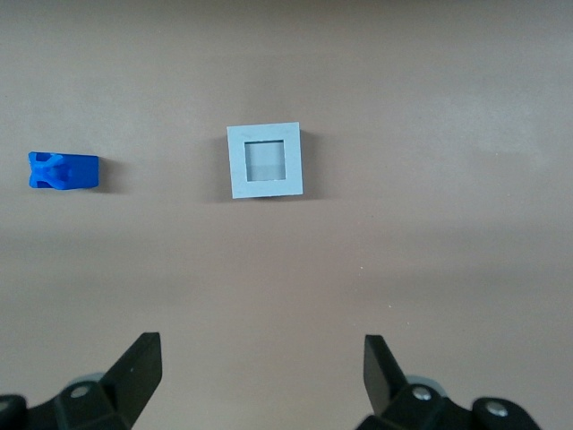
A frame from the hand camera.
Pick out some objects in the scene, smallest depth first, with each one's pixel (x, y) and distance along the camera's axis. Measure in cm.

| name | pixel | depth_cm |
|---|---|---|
| blue plastic block | [58, 171] | 43.9 |
| blue plastic block | [265, 159] | 44.1 |

